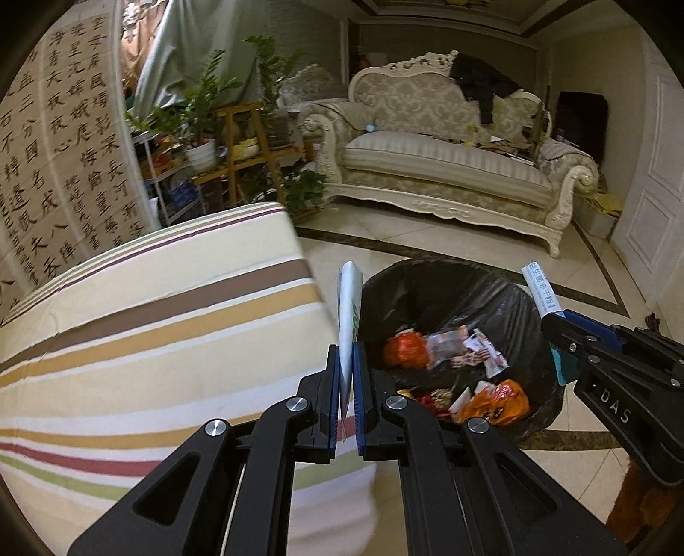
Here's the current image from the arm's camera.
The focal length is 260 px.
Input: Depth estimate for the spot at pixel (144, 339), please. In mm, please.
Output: It's 179 mm away.
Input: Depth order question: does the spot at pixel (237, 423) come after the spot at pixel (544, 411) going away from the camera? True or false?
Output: false
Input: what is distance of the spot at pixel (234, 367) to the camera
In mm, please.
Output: Roughly 165 mm.
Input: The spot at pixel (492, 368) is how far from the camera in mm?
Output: Around 288 mm.
